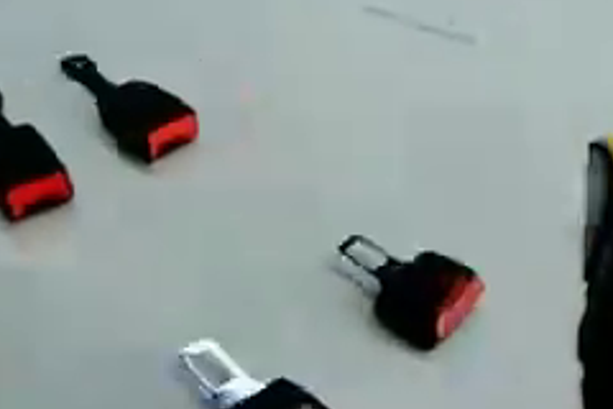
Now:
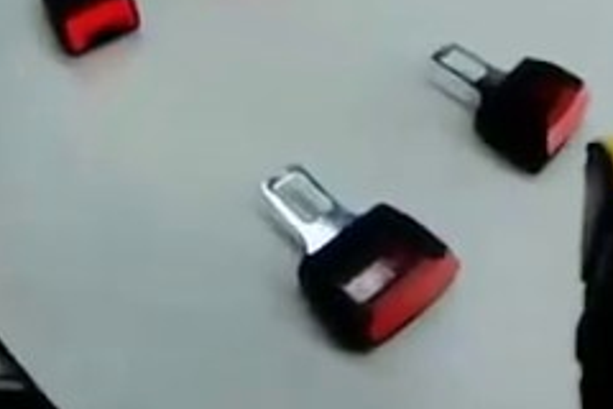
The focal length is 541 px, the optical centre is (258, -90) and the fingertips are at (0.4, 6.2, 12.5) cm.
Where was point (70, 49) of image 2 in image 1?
[8, 214]
